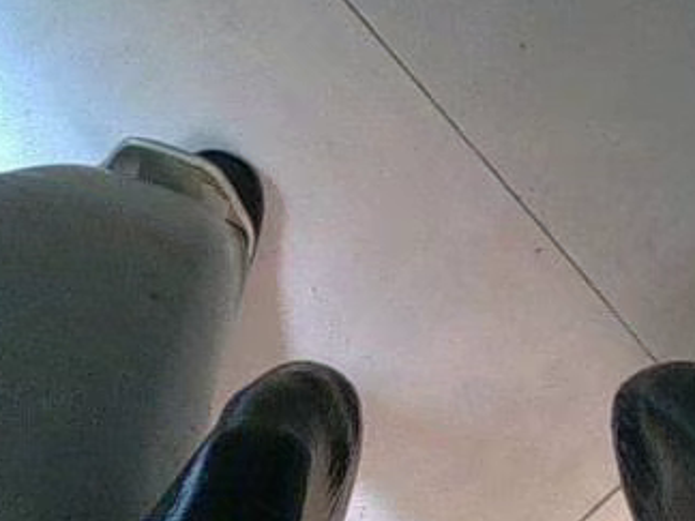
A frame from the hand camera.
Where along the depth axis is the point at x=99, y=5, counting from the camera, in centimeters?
57.6
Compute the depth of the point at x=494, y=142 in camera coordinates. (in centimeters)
60.9
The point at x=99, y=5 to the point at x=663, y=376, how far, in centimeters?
55.0
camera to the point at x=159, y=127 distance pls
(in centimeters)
58.9
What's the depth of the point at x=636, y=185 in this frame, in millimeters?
620
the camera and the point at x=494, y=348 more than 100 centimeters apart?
Nope
